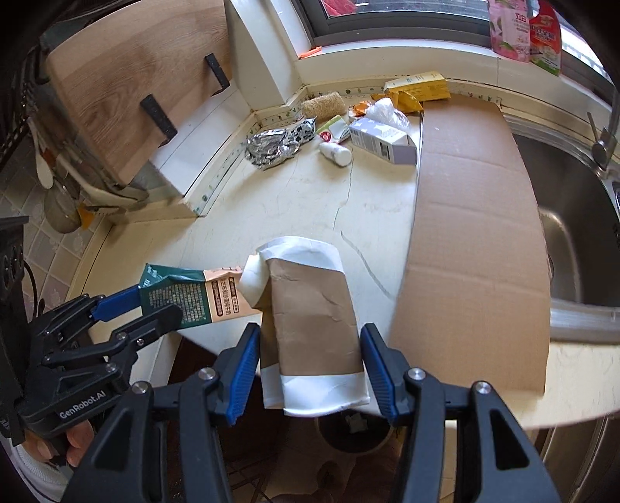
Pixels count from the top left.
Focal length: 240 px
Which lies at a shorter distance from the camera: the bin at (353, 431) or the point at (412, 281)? It looks like the point at (412, 281) is nearer.
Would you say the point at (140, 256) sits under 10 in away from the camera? No.
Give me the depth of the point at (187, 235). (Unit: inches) The point at (187, 235) sits about 14.2 in away.
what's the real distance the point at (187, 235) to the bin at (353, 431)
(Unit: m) I'd say 0.861 m.
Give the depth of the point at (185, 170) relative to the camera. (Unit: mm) Depth: 339 mm.
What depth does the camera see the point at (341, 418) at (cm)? 76.3 cm.
